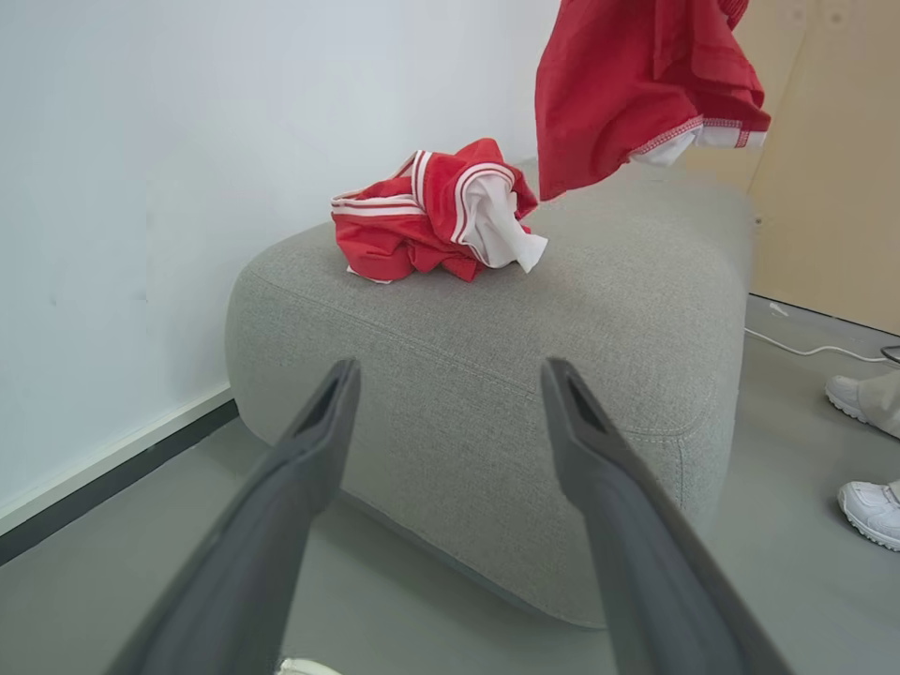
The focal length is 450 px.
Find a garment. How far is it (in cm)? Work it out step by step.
Position in the image: (633, 84)
Opposite edges: (534, 101), (763, 90)
Span in the image = √((763 - 534)² + (101 - 90)²) = 229 px
Physical span ≈ 15.4 cm
Depth = focal length × physical span / span in the image = 450 × 15.4 / 229 = 30.3 cm
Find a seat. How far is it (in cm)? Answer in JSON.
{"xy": [503, 375], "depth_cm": 39.3}
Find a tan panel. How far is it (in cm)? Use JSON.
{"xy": [887, 159], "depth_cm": 107.8}
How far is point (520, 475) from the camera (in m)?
0.386
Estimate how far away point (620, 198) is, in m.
0.760
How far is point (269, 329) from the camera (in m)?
0.488
